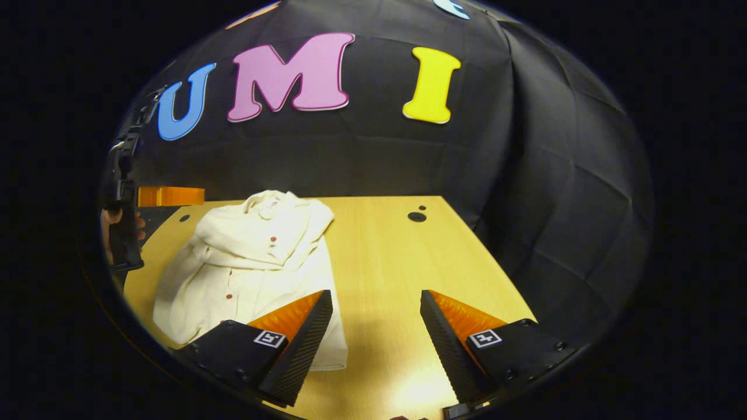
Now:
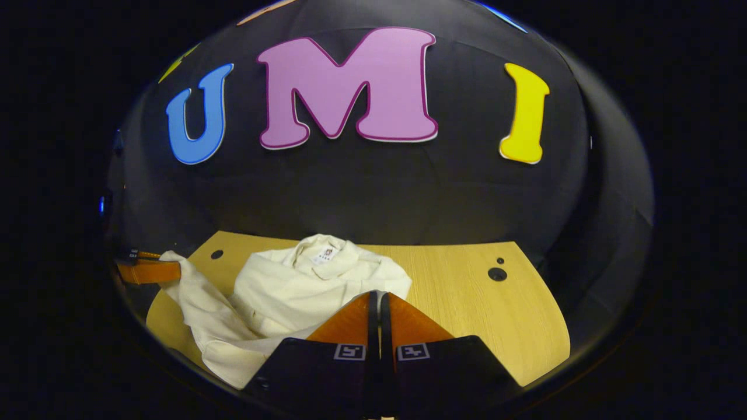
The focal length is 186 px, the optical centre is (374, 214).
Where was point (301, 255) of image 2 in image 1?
[252, 207]
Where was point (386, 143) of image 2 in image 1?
[312, 111]
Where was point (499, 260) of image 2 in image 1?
[421, 206]
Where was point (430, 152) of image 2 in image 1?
[344, 116]
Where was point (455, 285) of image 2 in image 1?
[373, 220]
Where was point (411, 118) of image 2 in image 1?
[329, 93]
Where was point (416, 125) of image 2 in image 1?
[333, 98]
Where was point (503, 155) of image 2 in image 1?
[407, 115]
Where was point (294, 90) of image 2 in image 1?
[254, 81]
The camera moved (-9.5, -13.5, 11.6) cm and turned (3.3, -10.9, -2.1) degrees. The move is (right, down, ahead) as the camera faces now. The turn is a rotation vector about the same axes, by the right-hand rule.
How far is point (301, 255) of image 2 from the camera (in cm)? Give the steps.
In image 1: (252, 207)
Lens distortion: too large to triangulate
Depth ≈ 47.5 cm
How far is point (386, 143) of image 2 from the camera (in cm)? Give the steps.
In image 1: (312, 111)
Lens distortion: too large to triangulate
Depth ≈ 33.0 cm
